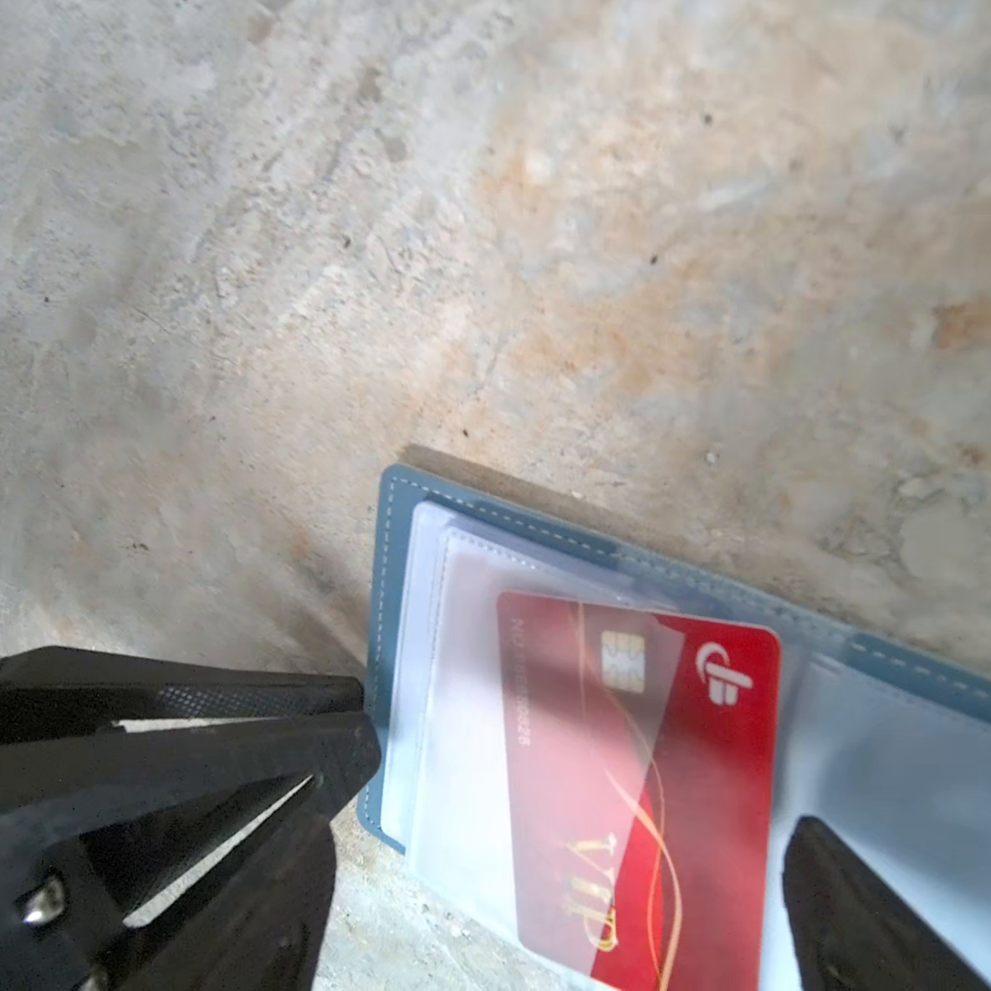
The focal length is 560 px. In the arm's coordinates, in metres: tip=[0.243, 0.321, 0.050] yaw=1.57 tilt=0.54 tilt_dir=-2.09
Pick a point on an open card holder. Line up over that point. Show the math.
Open card holder: at (988, 691)
Where the gripper would land: (603, 758)
Error right in the picture ≈ 0.064 m
Error up in the picture ≈ 0.025 m
Picture right, in the arm's axes = (cos(yaw), sin(yaw)) = (cos(1.57), sin(1.57)) = (0.001, 1.000)
Picture up, in the arm's axes = (-sin(yaw), cos(yaw)) = (-1.000, 0.001)
Move = error right · picture right + error up · picture up = 0.064 · (0.001, 1.000) + 0.025 · (-1.000, 0.001) = (-0.025, 0.064) m
Target = tip + move = (0.243, 0.321) + (-0.025, 0.064) = (0.218, 0.385) m
Length of the move = √((-0.025)² + 0.064²) = 0.069 m
Lined up before moving (within 0.02 m)? 0.069 ≥ 0.02, so no
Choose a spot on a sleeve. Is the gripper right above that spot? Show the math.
Sleeve: at (460, 682)
Where the gripper would land: (603, 758)
Error right in the picture ≈ -0.037 m
Error up in the picture ≈ 0.007 m
Picture right, in the arm's axes = (cos(yaw), sin(yaw)) = (cos(1.57), sin(1.57)) = (0.001, 1.000)
Picture up, in the arm's axes = (-sin(yaw), cos(yaw)) = (-1.000, 0.001)
Move = error right · picture right + error up · picture up = -0.037 · (0.001, 1.000) + 0.007 · (-1.000, 0.001) = (-0.007, -0.037) m
Target = tip + move = (0.243, 0.321) + (-0.007, -0.037) = (0.236, 0.284) m
Length of the move = √((-0.007)² + (-0.037)²) = 0.038 m
Lined up (within 0.02 m)? 0.038 ≥ 0.02, so no
